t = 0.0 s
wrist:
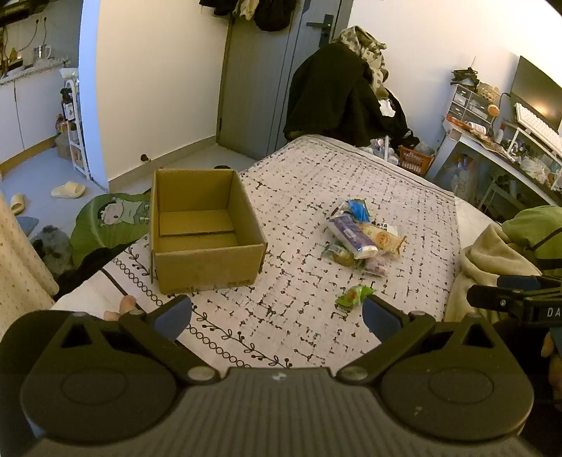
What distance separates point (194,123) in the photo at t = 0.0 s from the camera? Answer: 155.2cm
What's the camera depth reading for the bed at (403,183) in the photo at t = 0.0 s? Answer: 76.6cm
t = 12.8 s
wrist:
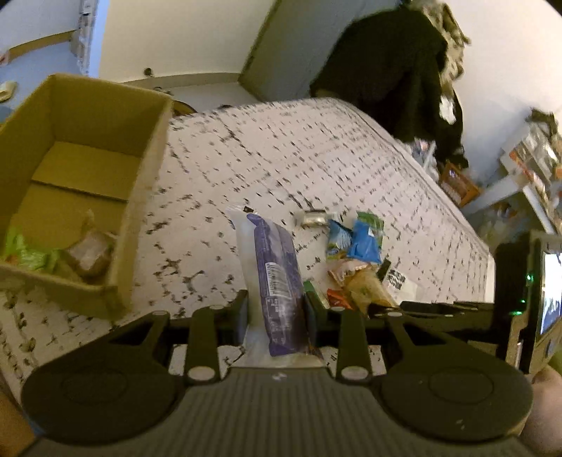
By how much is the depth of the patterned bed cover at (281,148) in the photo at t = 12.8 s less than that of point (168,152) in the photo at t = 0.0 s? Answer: 108.4cm
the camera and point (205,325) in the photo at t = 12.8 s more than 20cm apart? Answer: Nope
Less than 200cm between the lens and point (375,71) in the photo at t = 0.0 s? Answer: Yep
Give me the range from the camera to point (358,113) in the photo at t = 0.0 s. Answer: 82.5cm
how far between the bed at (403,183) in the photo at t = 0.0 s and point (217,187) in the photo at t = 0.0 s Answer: 59.6cm
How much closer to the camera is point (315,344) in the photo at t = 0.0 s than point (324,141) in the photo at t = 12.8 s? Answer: 12.2cm
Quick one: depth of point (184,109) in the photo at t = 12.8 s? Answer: 107.3cm
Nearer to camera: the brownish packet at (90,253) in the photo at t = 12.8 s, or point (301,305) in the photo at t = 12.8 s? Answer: Point (301,305) in the photo at t = 12.8 s
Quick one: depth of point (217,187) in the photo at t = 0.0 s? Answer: 48.3cm
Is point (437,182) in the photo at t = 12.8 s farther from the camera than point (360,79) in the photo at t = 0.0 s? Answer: Nope
